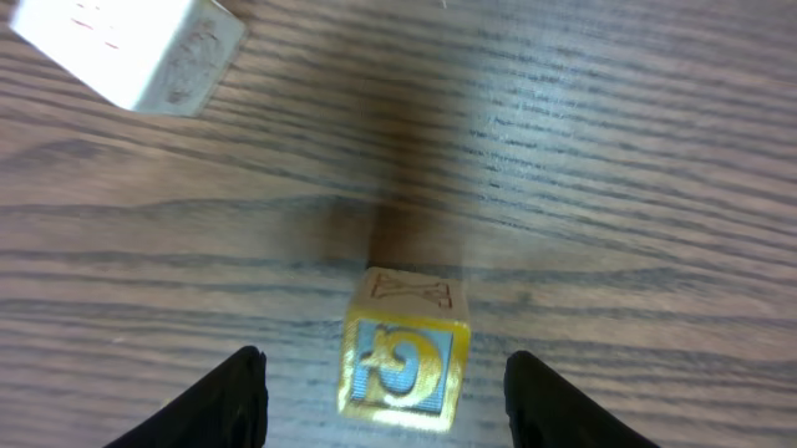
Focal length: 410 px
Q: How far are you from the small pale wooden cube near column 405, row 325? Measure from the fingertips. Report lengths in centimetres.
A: 1.1 cm
